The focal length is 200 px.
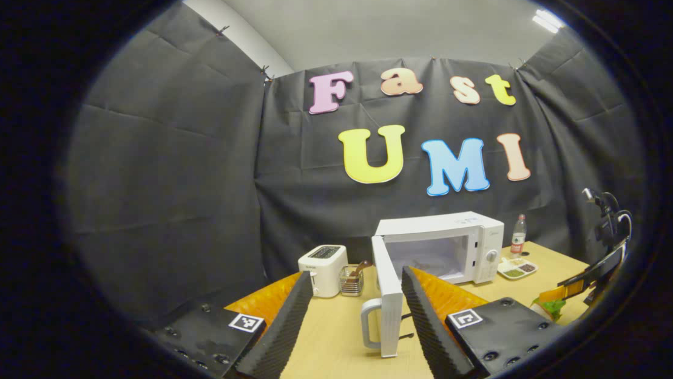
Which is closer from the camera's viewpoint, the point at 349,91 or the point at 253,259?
the point at 253,259

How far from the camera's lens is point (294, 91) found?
113.4 centimetres

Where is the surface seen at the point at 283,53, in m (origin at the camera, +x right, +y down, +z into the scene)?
(-0.856, -2.272, 2.133)

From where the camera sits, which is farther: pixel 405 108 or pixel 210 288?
pixel 405 108

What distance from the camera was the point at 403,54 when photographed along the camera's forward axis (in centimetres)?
199.4

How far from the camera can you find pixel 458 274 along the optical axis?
521mm

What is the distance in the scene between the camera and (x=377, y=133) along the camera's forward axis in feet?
3.215

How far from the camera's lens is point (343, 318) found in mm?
474

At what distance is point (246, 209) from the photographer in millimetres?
942

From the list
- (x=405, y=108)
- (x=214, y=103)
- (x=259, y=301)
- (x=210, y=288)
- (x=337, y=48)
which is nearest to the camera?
(x=259, y=301)

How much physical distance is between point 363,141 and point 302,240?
685 mm

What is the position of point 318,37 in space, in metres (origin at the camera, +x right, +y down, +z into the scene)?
(-0.301, -2.299, 1.845)

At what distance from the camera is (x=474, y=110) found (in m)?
0.844

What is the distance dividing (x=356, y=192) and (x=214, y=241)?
2.402ft

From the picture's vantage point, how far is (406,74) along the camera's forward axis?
987 millimetres

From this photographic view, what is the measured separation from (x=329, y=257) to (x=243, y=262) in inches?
19.72

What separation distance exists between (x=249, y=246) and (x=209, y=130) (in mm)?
687
